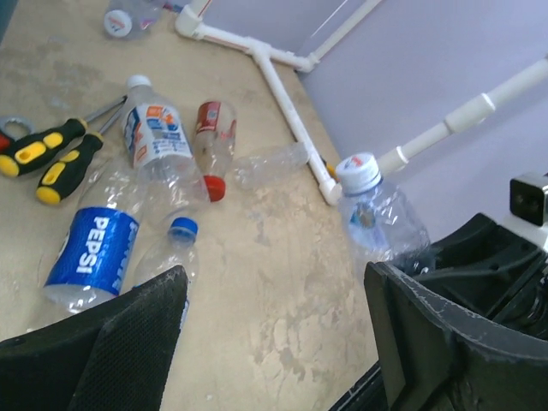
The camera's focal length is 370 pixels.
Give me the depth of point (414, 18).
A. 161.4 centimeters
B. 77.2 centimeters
B. 77.2 centimeters
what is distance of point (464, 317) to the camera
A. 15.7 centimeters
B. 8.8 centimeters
B. 8.8 centimeters
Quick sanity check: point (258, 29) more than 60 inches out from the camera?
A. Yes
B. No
B. No
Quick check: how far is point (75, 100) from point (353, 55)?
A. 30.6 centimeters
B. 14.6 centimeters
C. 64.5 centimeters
C. 64.5 centimeters
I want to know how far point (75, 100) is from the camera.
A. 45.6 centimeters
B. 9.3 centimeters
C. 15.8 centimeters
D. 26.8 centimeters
A. 45.6 centimeters
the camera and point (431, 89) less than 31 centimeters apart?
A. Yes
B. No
B. No
